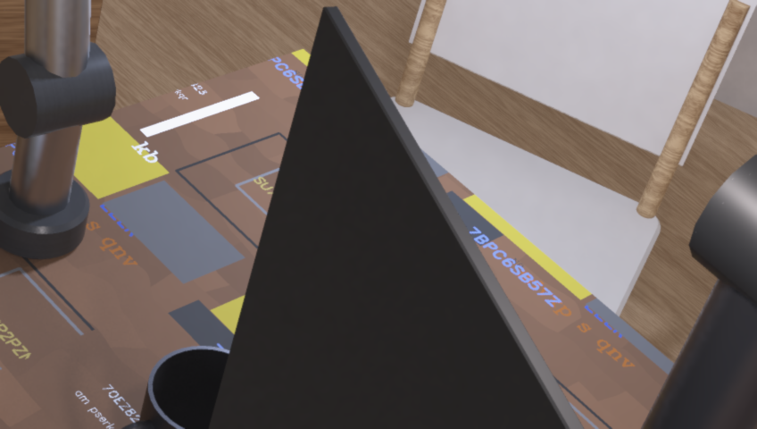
the surface at column 619, row 225 camera depth ... 7.9 ft
the surface at column 134, row 256 camera depth ... 4.6 ft
the surface at column 251, row 7 camera depth ... 11.3 ft
